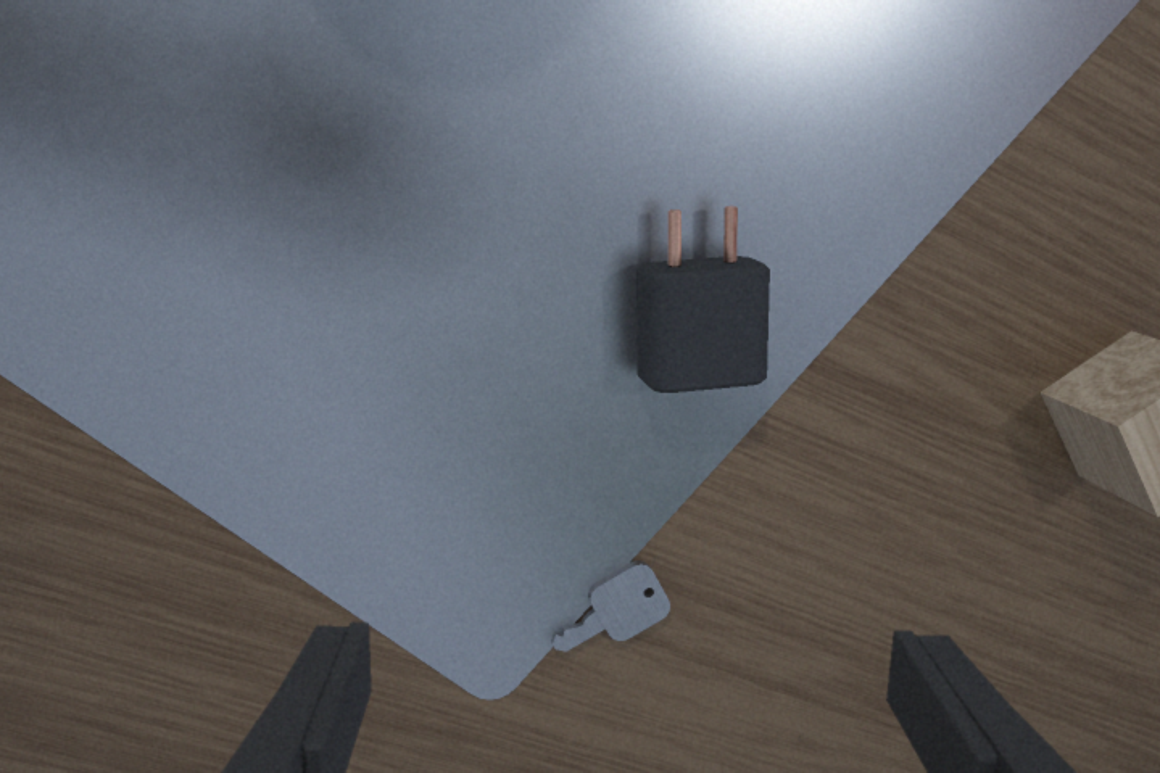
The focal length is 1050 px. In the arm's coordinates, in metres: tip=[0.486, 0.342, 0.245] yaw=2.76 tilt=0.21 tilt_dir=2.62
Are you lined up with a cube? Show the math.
Cube: at (1141, 421)
Spot straight below the gripper: (441, 299)
Gap right in the image ≈ 0.234 m
Gap up in the image ≈ -0.042 m
Image right, in the arm's axes = (cos(yaw), sin(yaw)) = (cos(2.76), sin(2.76)) = (-0.928, 0.372)
Image up, in the arm's axes = (-sin(yaw), cos(yaw)) = (-0.372, -0.928)
Move = gap right × image right + gap up × image up = 0.234 × (-0.928, 0.372) + (-0.042) × (-0.372, -0.928) = (-0.202, 0.126) m
Goal = tip + move = (0.486, 0.342) + (-0.202, 0.126) = (0.284, 0.468) m
Distance to move = √((-0.202)² + 0.126²) = 0.238 m
Lined up (within 0.02 m)? 0.238 ≥ 0.02, so no
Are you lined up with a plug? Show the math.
Plug: at (703, 316)
Spot straight below the gripper: (441, 299)
Gap right in the image ≈ 0.081 m
Gap up in the image ≈ -0.003 m
Image right, in the arm's axes = (cos(yaw), sin(yaw)) = (cos(2.76), sin(2.76)) = (-0.928, 0.372)
Image up, in the arm's axes = (-sin(yaw), cos(yaw)) = (-0.372, -0.928)
Move = gap right × image right + gap up × image up = 0.081 × (-0.928, 0.372) + (-0.003) × (-0.372, -0.928) = (-0.074, 0.033) m
Goal = tip + move = (0.486, 0.342) + (-0.074, 0.033) = (0.412, 0.375) m
Distance to move = √((-0.074)² + 0.033²) = 0.081 m
Lined up (within 0.02 m)? 0.081 ≥ 0.02, so no
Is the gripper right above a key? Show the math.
Key: at (619, 607)
Spot straight below the gripper: (441, 299)
Gap right in the image ≈ 0.062 m
Gap up in the image ≈ -0.116 m
Image right, in the arm's axes = (cos(yaw), sin(yaw)) = (cos(2.76), sin(2.76)) = (-0.928, 0.372)
Image up, in the arm's axes = (-sin(yaw), cos(yaw)) = (-0.372, -0.928)
Move = gap right × image right + gap up × image up = 0.062 × (-0.928, 0.372) + (-0.116) × (-0.372, -0.928) = (-0.014, 0.131) m
Goal = tip + move = (0.486, 0.342) + (-0.014, 0.131) = (0.472, 0.473) m
Distance to move = √((-0.014)² + 0.131²) = 0.132 m
Lined up (within 0.02 m)? 0.132 ≥ 0.02, so no
